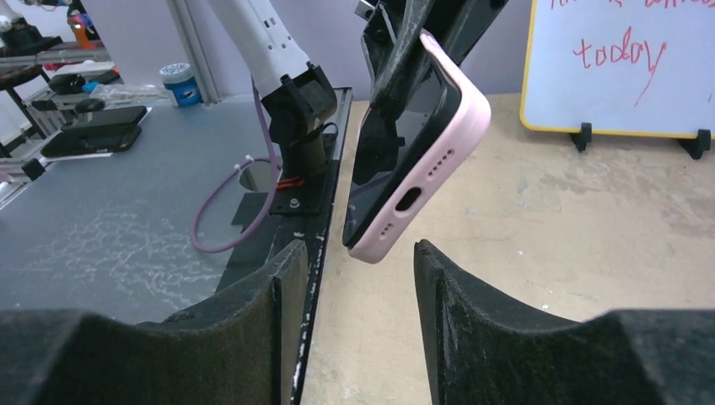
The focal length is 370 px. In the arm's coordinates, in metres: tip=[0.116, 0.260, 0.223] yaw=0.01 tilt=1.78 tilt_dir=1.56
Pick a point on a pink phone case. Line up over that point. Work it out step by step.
Pink phone case: at (458, 141)
Going straight down, the gripper lands at: (360, 245)
Offset right in the image ≈ 0.034 m
Offset up in the image ≈ -0.008 m (as if seen from straight overhead; perspective puts the point's pixel above the landing spot)
Image right, in the arm's axes = (cos(yaw), sin(yaw)) = (cos(0.01), sin(0.01)) = (1.000, 0.010)
Image up, in the arm's axes = (-sin(yaw), cos(yaw)) = (-0.010, 1.000)
Move = offset right × image right + offset up × image up = 0.034 × (1.000, 0.010) + (-0.008) × (-0.010, 1.000) = (0.034, -0.008) m
Goal = tip + move = (0.116, 0.260) + (0.034, -0.008) = (0.150, 0.252) m
Distance to move = √(0.034² + (-0.008)²) = 0.035 m
Already lined up (within 0.02 m)? 0.035 ≥ 0.02, so no
